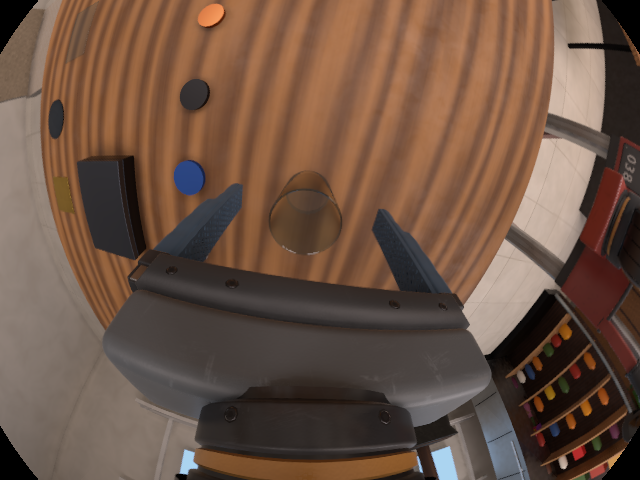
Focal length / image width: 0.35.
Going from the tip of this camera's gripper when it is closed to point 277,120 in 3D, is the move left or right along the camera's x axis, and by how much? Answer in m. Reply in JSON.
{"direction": "left", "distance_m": 0.044}

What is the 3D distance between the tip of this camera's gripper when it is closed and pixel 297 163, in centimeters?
10.4

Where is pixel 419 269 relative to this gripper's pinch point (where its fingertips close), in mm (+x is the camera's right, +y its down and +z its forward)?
(69, 49, -81)

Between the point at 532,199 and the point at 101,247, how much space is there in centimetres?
218.7

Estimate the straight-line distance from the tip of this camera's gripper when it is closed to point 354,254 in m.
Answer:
0.171

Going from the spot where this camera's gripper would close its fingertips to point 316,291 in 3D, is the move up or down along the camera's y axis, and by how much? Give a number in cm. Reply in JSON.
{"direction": "down", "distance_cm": 4.9}

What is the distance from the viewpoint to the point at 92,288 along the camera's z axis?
404 millimetres

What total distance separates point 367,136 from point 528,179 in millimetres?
340

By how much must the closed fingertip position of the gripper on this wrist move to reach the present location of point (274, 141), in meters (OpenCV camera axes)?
(-0.049, -0.096, 0.058)

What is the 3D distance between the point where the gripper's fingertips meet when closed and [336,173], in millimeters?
106

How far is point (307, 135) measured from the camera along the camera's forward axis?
262 mm

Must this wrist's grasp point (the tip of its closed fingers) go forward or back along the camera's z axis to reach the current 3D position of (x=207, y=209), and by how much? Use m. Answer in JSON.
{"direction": "back", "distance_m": 0.072}

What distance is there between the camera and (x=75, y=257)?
13.71 inches

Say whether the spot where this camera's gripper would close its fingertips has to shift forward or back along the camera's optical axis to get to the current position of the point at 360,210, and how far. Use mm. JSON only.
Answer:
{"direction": "forward", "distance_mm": 110}

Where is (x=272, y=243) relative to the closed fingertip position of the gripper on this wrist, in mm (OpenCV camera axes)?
(-64, 36, 134)

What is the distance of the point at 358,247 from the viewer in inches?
13.69

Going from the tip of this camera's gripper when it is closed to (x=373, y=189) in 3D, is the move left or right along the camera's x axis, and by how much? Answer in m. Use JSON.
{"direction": "right", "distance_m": 0.084}

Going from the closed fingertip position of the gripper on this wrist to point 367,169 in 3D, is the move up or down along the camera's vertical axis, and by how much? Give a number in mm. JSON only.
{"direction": "up", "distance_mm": 64}

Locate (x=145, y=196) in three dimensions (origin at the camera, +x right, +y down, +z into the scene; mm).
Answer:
(-292, -73, 289)

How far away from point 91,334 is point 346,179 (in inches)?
164.91
